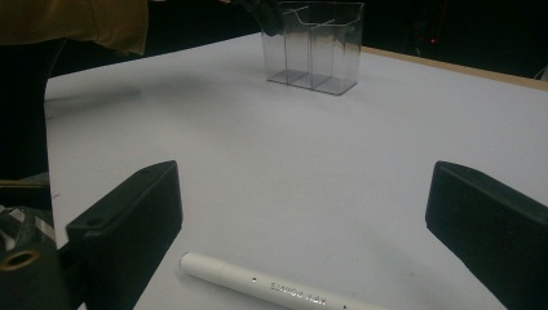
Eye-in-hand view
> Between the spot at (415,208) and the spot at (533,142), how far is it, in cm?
15.6 cm
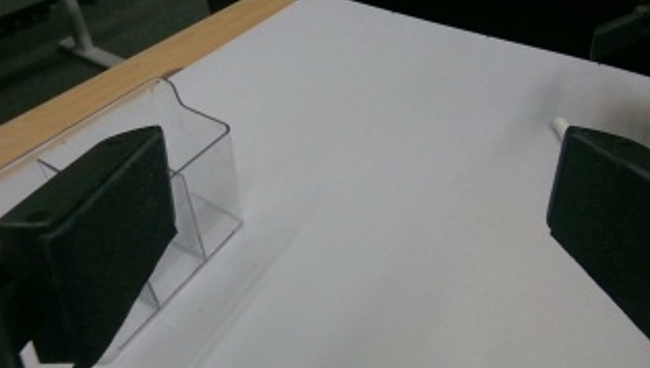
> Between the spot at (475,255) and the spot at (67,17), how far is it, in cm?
195.6 cm
